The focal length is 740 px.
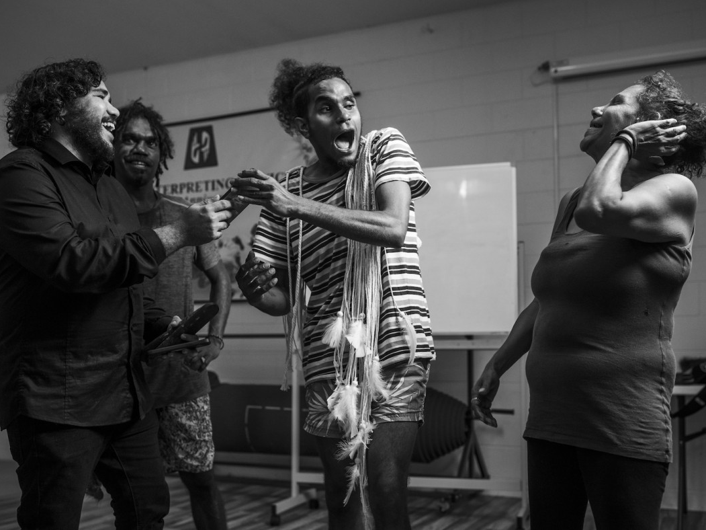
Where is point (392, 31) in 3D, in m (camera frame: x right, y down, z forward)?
(0.25, -1.47, 4.64)

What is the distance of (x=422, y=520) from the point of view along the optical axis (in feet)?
12.0

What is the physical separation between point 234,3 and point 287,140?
0.92 m

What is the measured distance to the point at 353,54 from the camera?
4762 millimetres

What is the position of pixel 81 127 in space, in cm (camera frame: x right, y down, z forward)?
(-65, -33, 176)

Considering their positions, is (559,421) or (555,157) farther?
(555,157)

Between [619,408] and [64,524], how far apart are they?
3.77 ft

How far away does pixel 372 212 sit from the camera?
150 cm

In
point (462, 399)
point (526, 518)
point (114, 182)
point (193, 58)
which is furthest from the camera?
point (193, 58)

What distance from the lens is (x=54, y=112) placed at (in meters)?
1.74

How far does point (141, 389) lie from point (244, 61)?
12.4 feet

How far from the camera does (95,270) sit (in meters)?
1.50

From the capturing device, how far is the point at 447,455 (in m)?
4.31

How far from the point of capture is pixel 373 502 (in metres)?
1.51

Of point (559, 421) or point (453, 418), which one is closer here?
point (559, 421)

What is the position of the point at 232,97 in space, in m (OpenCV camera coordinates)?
(-0.84, -1.16, 5.13)

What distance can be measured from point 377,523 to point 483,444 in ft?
9.56

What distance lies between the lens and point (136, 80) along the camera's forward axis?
5513 millimetres

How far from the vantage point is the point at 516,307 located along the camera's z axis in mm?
3777

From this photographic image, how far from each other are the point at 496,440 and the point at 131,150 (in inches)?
107

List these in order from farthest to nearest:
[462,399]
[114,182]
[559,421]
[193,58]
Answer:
1. [193,58]
2. [462,399]
3. [114,182]
4. [559,421]

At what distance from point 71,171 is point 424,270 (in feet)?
7.98

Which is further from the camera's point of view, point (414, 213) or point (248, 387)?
point (248, 387)
